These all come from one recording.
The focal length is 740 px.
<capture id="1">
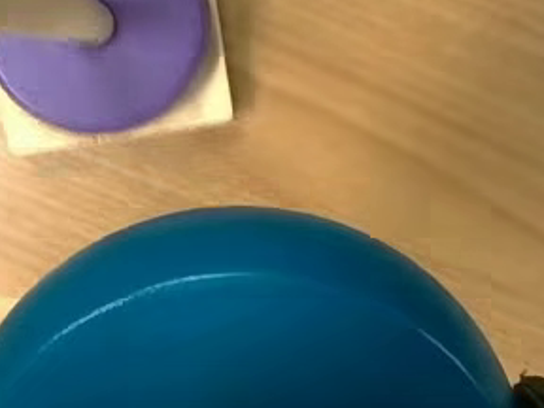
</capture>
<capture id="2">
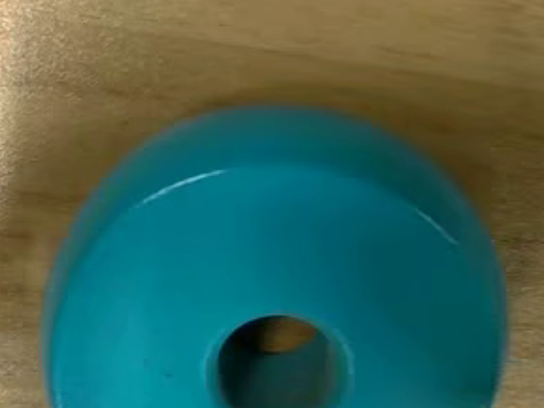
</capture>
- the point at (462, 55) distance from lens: 99 mm
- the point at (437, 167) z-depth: 95 mm
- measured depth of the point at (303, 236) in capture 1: 82 mm
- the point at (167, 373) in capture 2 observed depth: 92 mm
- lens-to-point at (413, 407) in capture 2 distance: 96 mm
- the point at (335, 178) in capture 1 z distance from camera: 296 mm
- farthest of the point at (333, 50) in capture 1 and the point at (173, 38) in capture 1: the point at (333, 50) in capture 1
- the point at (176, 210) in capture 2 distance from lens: 85 mm
